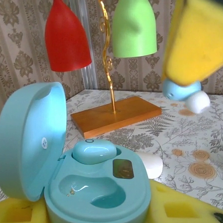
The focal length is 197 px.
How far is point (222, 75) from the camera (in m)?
0.59
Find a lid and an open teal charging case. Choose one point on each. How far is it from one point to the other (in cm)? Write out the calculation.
Lid: pixel (29, 141), depth: about 7.1 cm
Open teal charging case: pixel (99, 197), depth: about 7.2 cm
Difference across the image: about 3.3 cm
Depth difference = 7.2 - 7.1 = 0.1 cm
Total distance = sqrt(difference across the image^2 + depth difference^2) = sqrt(3.3^2 + 0.1^2) = 3.3 cm
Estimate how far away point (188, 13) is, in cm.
8.5
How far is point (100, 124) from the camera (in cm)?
46.9
